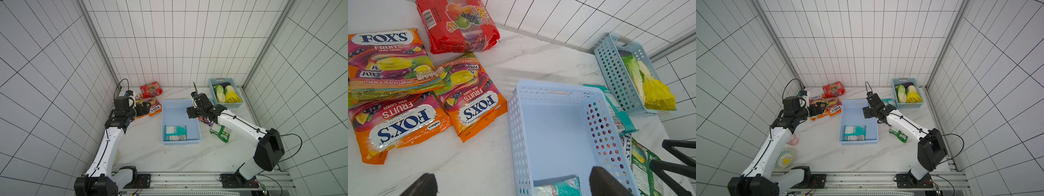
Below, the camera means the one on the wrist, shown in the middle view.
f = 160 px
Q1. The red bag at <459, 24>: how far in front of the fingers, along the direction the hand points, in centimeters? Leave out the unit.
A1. 31.8

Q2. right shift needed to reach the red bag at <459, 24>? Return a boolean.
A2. False

